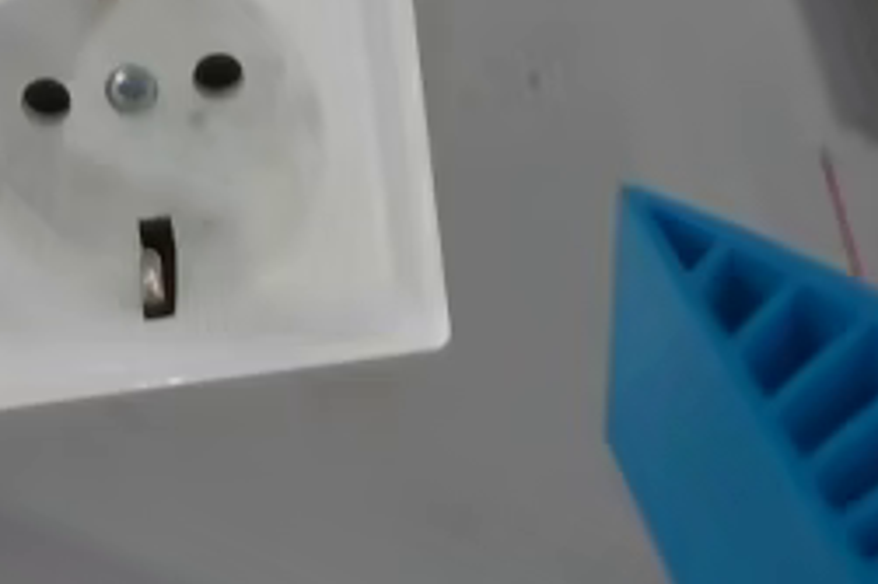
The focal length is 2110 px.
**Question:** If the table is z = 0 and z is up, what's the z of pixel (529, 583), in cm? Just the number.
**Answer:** 0.0

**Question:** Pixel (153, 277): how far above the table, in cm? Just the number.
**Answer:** 4.5

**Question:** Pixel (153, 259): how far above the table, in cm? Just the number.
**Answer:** 4.2

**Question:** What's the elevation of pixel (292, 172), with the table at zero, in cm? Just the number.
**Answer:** 4.5

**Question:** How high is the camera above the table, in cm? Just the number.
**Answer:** 25.2

